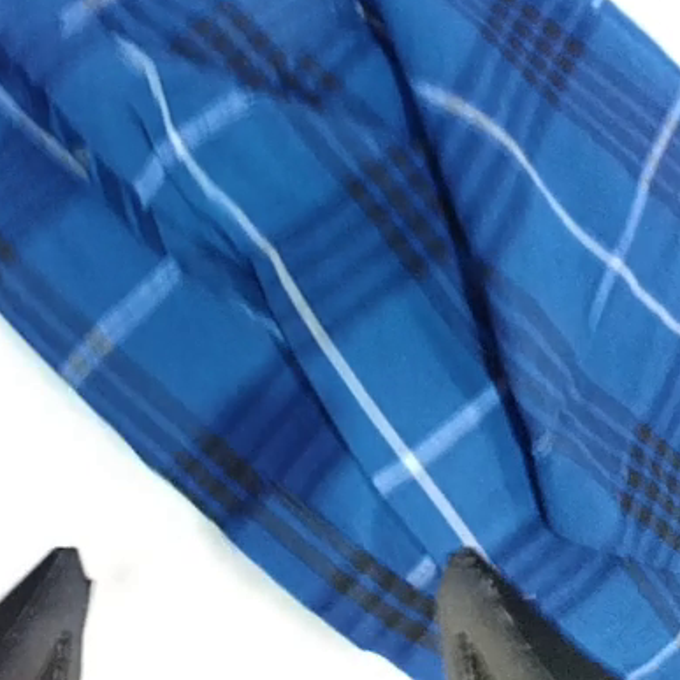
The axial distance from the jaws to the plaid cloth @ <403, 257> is 10.2 centimetres.
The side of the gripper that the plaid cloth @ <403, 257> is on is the right.
